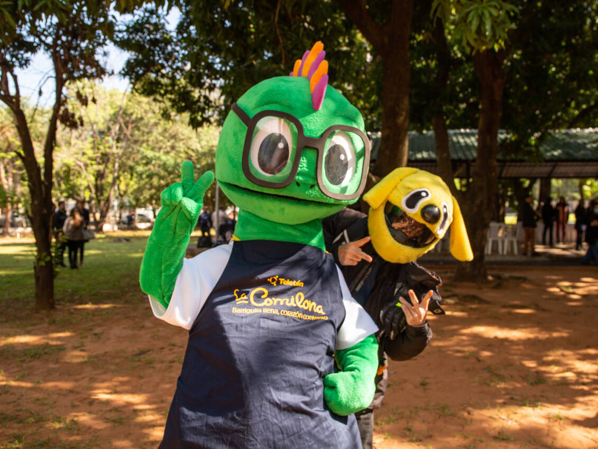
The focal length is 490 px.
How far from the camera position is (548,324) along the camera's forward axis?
7.06 m

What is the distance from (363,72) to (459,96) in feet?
10.1

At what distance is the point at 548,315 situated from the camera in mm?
7544

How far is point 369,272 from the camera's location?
2.12 metres

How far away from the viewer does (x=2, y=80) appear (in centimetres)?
705

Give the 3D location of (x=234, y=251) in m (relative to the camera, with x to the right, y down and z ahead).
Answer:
(-0.25, 0.10, 1.91)

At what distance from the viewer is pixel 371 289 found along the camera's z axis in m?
2.16

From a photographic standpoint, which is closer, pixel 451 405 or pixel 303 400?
pixel 303 400

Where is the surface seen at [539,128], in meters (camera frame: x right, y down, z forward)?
(4.90, -1.96, 10.05)

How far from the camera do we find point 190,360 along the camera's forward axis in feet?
5.75

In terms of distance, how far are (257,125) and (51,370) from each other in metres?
4.65

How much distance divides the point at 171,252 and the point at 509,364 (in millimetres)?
4862

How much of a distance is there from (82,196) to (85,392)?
92.5ft

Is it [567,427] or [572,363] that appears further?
[572,363]

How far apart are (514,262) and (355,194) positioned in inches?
493

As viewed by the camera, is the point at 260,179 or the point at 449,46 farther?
the point at 449,46

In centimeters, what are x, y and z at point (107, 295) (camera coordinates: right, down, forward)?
(-355, 131, 920)

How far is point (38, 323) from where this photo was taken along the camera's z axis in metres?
7.14

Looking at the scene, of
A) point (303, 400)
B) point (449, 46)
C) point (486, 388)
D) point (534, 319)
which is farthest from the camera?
point (449, 46)

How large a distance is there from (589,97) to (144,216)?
128 feet

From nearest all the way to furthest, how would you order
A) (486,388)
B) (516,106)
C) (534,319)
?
1. (486,388)
2. (534,319)
3. (516,106)

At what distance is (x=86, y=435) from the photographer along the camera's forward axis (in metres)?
3.84

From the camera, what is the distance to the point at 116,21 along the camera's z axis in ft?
25.4
